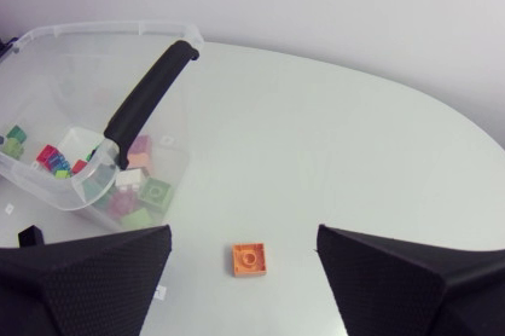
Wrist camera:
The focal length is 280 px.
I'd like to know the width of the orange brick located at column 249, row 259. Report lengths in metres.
0.034 m

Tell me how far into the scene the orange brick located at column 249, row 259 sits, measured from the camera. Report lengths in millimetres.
273 mm

